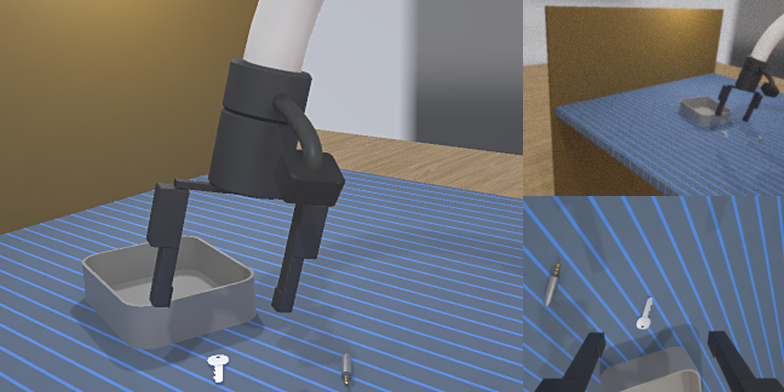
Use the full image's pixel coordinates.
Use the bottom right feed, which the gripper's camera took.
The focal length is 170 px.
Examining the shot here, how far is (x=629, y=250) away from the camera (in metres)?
0.187

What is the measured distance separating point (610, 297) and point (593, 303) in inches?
0.86

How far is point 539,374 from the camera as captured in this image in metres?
0.225

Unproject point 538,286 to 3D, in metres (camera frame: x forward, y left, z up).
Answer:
(0.179, 0.125, 0.008)

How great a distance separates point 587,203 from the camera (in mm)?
160

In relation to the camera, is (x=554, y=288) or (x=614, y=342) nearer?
(x=554, y=288)

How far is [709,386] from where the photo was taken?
330 millimetres

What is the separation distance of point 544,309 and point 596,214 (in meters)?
0.121

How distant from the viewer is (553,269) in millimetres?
176

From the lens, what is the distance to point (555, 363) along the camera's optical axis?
0.733ft

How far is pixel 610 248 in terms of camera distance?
0.182 meters

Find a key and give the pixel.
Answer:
[644,317]

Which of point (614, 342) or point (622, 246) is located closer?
point (622, 246)

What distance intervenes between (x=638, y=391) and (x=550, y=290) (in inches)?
8.49

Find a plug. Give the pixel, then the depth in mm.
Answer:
(551, 286), 174 mm

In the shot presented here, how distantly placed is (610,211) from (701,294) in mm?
154

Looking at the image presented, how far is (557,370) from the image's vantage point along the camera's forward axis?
0.230 metres

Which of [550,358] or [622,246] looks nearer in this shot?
[622,246]

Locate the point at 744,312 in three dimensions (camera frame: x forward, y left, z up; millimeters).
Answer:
(271, -144, -29)
